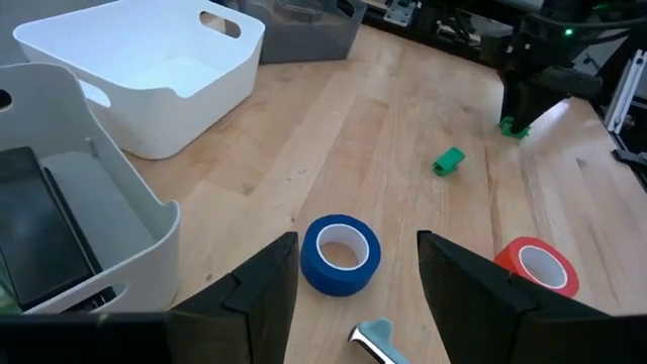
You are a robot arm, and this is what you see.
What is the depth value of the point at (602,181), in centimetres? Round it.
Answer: It's roughly 44 centimetres from the lens.
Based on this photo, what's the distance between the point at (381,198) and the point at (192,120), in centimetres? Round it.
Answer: Straight line: 20 centimetres.
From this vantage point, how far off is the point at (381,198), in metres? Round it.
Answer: I'd estimate 0.33 metres.
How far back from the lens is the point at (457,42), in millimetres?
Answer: It's roughly 649 millimetres from the lens.
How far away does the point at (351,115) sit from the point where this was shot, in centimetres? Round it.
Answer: It's 42 centimetres away.
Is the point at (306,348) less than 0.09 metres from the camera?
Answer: no
